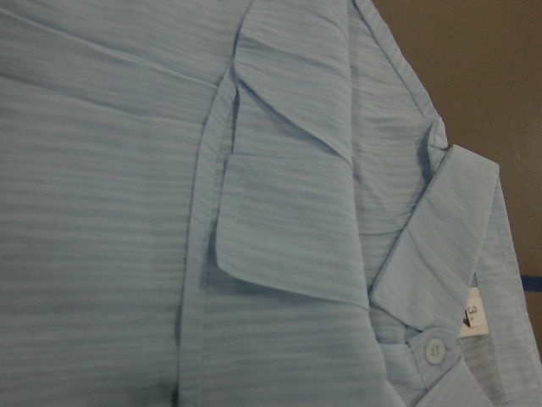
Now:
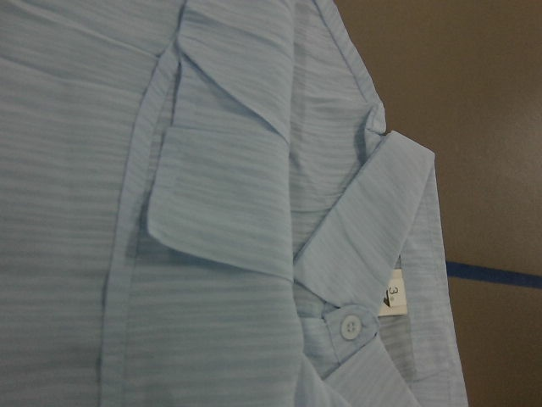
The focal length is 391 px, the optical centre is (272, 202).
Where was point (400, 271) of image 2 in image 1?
[476, 290]
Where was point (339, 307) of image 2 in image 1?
[421, 331]
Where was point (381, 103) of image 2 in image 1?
[440, 117]
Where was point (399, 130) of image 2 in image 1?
[460, 143]
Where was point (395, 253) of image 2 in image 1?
[471, 270]
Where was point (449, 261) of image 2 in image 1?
[523, 275]
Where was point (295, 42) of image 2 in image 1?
[351, 64]
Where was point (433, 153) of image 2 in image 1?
[497, 165]
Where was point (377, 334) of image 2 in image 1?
[461, 356]
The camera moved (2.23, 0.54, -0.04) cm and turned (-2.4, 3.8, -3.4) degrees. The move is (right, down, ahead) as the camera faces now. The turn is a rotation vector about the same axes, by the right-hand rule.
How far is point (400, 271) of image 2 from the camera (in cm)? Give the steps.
Match in image 1: (476, 290)
Lens distortion: small
Without the rotation = (476, 290) rotated by (2.4, -3.8, 3.4) degrees = (438, 281)
Disparity in x = 438 - 400 = 38 px
Pixels from centre = 438 - 272 = 166 px
Depth = (focal length · move right - pixels from centre · move ahead) / disparity = (391 · 2.23 - 166 · (-0.04)) / 38 = (871.93 - (-6.64)) / 38 = 878.57 / 38 = 23.1 cm
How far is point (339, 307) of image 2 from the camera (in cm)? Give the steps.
Match in image 1: (421, 331)
Lens distortion: small
Without the rotation = (421, 331) rotated by (2.4, -3.8, 3.4) degrees = (383, 318)
Disparity in x = 383 - 339 = 44 px
Pixels from centre = 383 - 272 = 111 px
Depth = (focal length · move right - pixels from centre · move ahead) / disparity = (391 · 2.23 - 111 · (-0.04)) / 44 = (871.93 - (-4.44)) / 44 = 876.37 / 44 = 19.9 cm
